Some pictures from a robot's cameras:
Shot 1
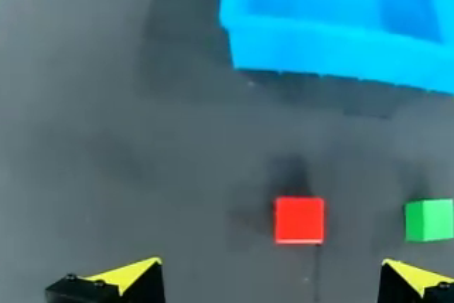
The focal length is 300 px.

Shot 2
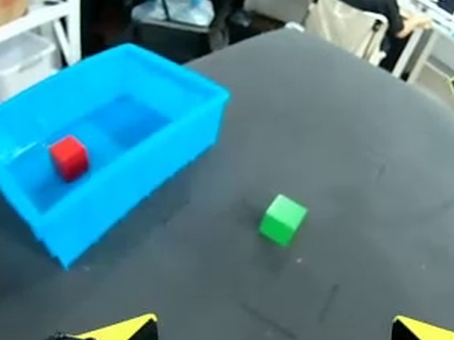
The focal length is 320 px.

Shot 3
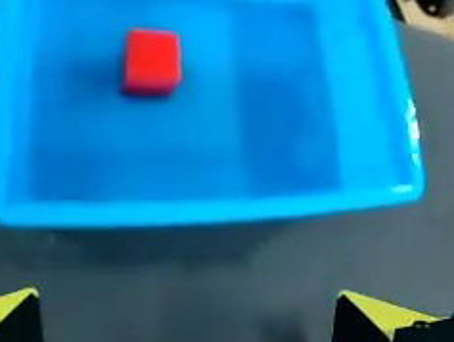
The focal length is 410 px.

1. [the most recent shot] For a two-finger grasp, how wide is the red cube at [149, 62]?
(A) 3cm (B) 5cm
(A)
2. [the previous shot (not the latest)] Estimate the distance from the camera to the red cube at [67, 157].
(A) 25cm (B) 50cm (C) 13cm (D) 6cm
(A)
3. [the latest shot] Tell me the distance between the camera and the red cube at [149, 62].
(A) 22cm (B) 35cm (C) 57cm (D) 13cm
(A)
